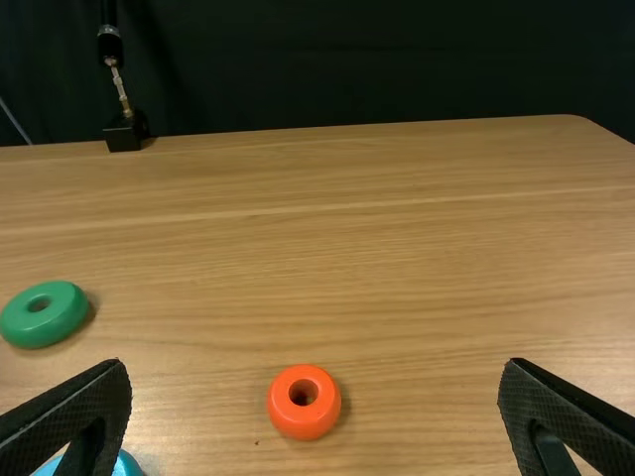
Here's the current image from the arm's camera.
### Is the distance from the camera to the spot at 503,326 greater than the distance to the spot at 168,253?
no

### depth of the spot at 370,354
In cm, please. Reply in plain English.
The spot at 370,354 is at a depth of 26.6 centimeters.

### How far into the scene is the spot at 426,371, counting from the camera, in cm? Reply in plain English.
The camera is separated from the spot at 426,371 by 25.4 centimeters.

